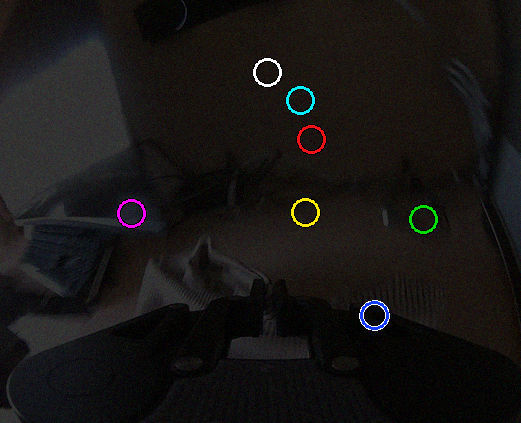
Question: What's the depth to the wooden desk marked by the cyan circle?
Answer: Approximately 0.369 meters.

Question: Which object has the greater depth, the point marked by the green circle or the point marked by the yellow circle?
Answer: The point marked by the yellow circle.

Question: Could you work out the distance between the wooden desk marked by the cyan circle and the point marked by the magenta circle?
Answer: Approximately 0.281 meters.

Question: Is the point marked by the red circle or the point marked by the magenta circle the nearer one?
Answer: The point marked by the magenta circle.

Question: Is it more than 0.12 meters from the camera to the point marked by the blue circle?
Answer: No.

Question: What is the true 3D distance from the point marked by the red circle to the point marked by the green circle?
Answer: Approximately 0.205 meters.

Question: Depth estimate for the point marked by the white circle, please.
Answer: Approximately 0.356 meters.

